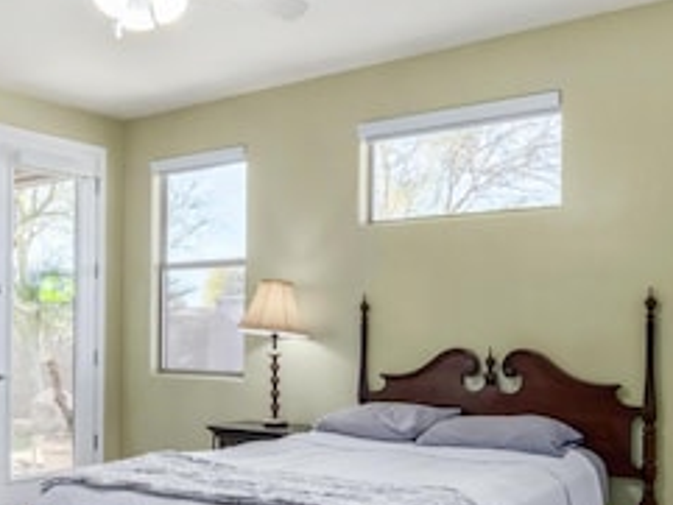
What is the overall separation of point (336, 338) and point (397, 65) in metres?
1.58

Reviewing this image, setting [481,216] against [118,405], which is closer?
[481,216]

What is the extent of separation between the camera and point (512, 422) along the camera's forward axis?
3.75 m

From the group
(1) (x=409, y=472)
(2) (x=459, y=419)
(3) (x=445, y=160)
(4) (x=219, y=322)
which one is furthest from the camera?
(4) (x=219, y=322)

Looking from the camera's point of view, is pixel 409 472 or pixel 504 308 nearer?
pixel 409 472

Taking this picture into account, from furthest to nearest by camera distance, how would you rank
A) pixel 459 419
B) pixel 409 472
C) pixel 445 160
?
pixel 445 160 → pixel 459 419 → pixel 409 472

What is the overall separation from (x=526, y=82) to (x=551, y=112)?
21 centimetres

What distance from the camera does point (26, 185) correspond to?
218 inches

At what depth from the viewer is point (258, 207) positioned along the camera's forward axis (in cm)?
530

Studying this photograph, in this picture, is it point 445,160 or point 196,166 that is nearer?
point 445,160

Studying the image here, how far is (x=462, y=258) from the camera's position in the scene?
14.4 ft

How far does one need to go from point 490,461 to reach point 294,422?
180 cm

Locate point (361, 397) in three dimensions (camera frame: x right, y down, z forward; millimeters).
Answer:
(140, 827, 4616)

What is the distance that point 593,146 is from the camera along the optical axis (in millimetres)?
4051

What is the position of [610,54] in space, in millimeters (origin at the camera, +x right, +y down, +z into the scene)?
(1286, -914, 4051)

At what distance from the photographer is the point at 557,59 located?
421 centimetres

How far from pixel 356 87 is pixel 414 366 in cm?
166

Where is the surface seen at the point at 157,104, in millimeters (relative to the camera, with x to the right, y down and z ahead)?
(-1211, -977, 5744)

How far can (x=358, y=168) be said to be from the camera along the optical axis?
4.86 metres

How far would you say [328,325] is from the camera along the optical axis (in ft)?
16.1

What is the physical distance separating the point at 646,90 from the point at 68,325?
12.8ft

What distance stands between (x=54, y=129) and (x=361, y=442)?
3.13m

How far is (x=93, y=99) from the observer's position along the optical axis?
5.60 metres
